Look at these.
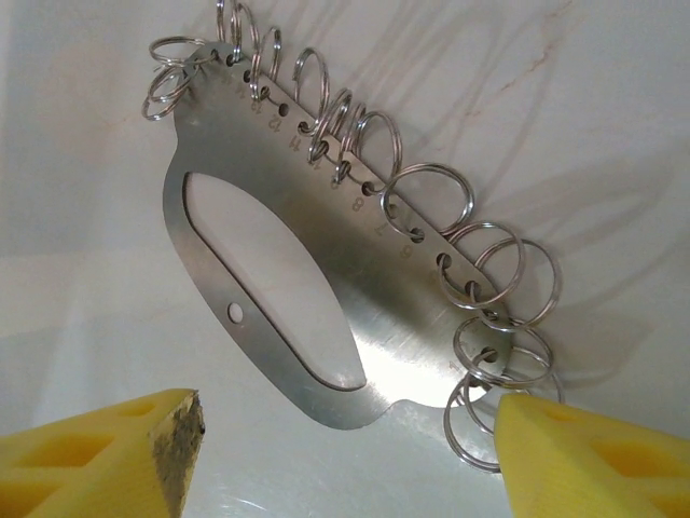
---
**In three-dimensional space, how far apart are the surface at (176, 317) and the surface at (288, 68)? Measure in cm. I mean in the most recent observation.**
About 10.9 cm

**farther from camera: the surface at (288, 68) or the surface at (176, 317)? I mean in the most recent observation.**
The surface at (176, 317)

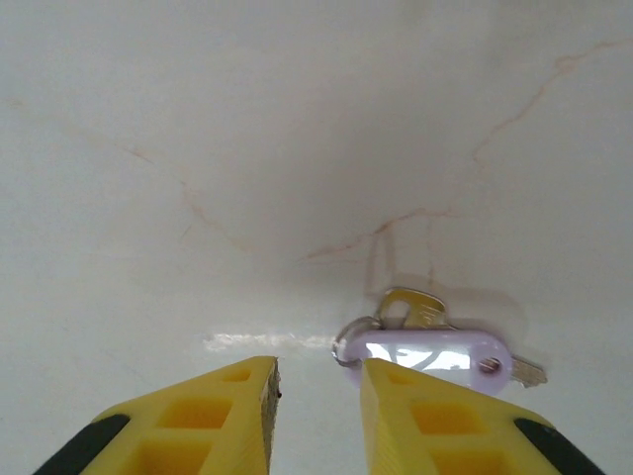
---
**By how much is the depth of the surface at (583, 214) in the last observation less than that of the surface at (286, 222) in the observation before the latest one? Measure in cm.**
3.9 cm

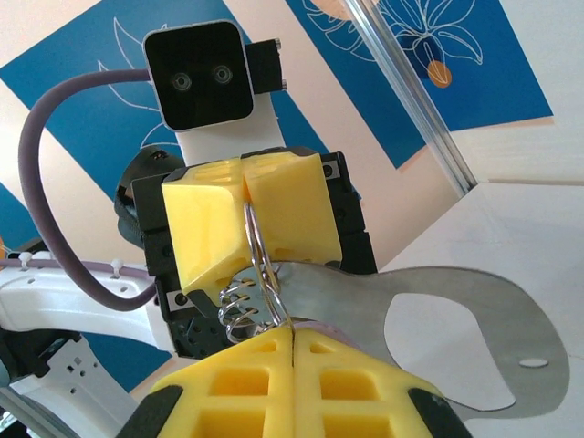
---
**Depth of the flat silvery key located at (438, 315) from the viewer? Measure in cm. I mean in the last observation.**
About 56.2 cm

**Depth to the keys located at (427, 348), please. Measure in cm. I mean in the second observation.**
About 11.9 cm

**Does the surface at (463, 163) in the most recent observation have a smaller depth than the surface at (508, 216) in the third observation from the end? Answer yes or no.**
No

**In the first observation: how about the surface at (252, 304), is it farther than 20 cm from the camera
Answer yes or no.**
No

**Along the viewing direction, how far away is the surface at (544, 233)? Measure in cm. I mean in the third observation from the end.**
About 10.1 cm

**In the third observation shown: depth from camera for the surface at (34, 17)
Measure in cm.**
About 62.4 cm

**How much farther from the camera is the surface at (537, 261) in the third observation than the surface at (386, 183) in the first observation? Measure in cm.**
40.4 cm

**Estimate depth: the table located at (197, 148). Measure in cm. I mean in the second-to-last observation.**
About 11.8 cm

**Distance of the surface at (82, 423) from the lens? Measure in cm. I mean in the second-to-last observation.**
About 15.4 cm

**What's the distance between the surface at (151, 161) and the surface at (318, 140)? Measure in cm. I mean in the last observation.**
About 57.7 cm

